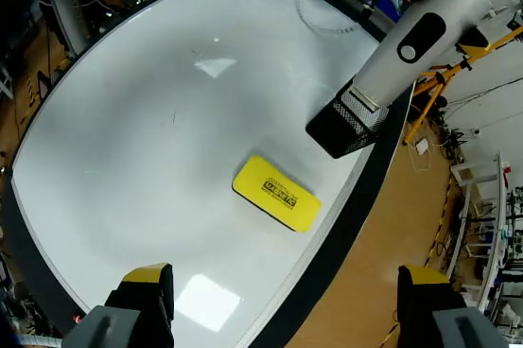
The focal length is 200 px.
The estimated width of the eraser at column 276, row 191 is 5 centimeters.
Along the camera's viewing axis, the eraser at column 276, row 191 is 24 centimeters out.
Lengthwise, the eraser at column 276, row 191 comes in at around 11 centimeters.
